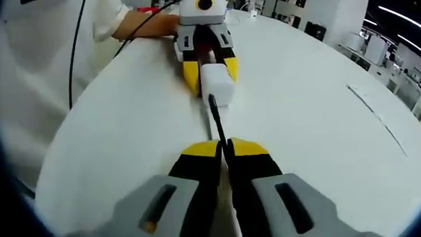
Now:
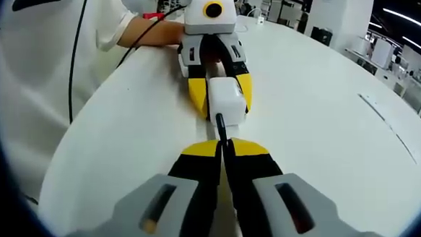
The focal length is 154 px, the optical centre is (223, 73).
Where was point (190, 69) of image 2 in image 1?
[184, 54]
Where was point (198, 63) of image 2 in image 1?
[192, 48]
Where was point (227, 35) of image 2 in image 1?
[217, 25]
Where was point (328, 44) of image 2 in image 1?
[321, 39]
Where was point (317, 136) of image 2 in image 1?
[304, 119]
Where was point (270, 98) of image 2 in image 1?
[259, 84]
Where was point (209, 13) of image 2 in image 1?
[200, 6]
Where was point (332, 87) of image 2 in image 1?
[322, 78]
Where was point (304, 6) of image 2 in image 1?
[298, 1]
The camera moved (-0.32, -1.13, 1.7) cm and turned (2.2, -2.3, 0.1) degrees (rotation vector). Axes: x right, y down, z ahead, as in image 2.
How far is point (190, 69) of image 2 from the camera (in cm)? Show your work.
Same point in image 1: (184, 54)
Lens distortion: small
Without the rotation = (184, 54) rotated by (-2.2, 2.3, -0.1) degrees = (191, 60)
Disparity in y = 60 − 69 = -9 px, too small to triangulate
Depth by eye ≈ 18.9 cm
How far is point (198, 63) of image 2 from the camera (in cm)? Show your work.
Same point in image 1: (192, 48)
Lens distortion: small
Without the rotation = (192, 48) rotated by (-2.2, 2.3, -0.1) degrees = (198, 54)
Disparity in y = 54 − 63 = -9 px, too small to triangulate
Depth by eye ≈ 19.7 cm
